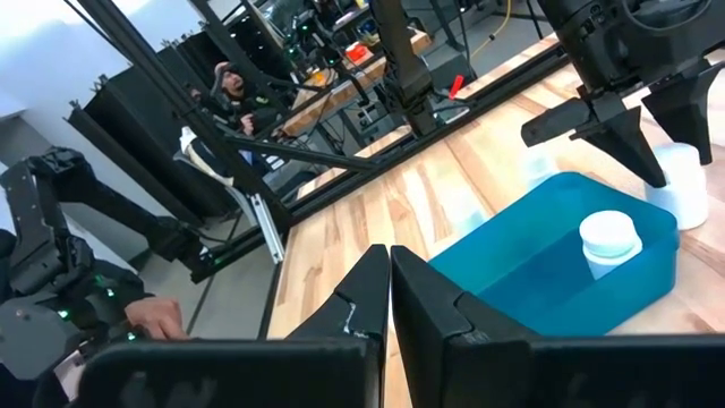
is the bottle at [683, 171] nearer to camera compared to the table at [363, 227]
Return a boolean.
Answer:
True
I'd like the distance from the camera to the surface at [31, 113]. I need it in inches. Digits only.
Answer:
143.6
Note to self: check how much farther the surface at [150, 120] is from the camera than the surface at [547, 236]. I need it in inches. Digits only.
Answer:
117.5
Which one is less deep in the scene, the surface at [350, 322] or the surface at [458, 150]?
Answer:
surface at [350, 322]
